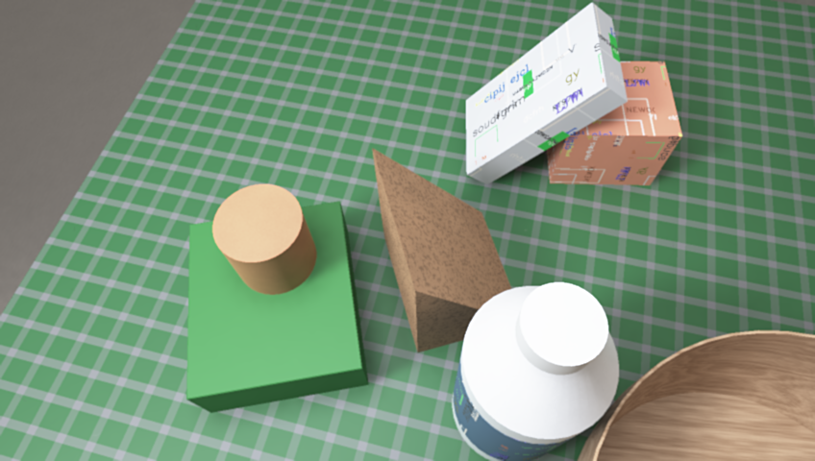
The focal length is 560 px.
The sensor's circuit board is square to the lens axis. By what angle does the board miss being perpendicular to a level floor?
roughly 62°
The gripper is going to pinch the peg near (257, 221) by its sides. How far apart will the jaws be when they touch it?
roughly 5 cm
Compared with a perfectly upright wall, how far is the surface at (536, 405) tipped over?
roughly 33°
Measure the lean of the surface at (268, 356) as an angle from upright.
roughly 90°
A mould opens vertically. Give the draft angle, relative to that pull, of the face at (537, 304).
roughly 90°
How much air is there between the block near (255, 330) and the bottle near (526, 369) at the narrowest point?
roughly 5 cm
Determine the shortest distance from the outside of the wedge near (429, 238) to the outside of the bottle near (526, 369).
roughly 1 cm
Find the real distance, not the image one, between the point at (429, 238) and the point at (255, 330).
roughly 11 cm
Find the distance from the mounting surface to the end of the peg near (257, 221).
roughly 4 cm
